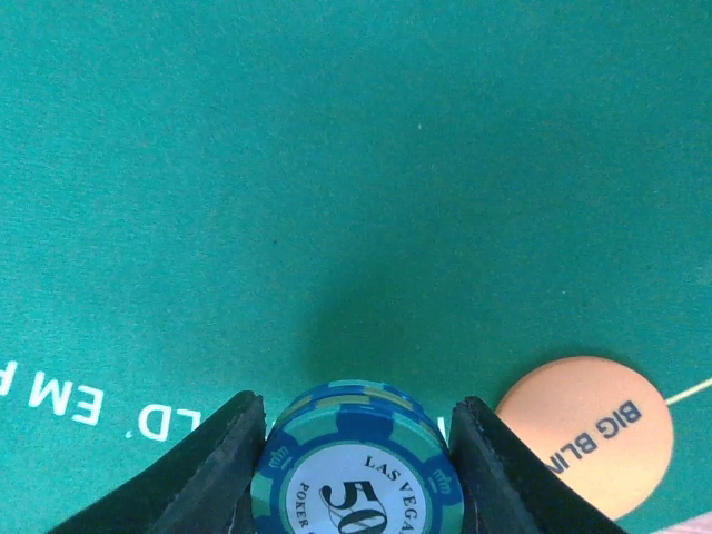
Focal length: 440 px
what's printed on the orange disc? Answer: BIG BLIND
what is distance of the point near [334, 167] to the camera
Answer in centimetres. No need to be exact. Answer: about 11 centimetres
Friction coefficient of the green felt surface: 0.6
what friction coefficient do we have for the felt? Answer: The felt's friction coefficient is 0.6.
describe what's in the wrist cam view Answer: A dark gripper is holding blue-edged poker chips over a green felt surface with white lettering, next to an orange disc.
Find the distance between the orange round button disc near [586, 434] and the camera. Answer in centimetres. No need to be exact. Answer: about 12 centimetres
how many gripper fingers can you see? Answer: There are two gripper fingers visible.
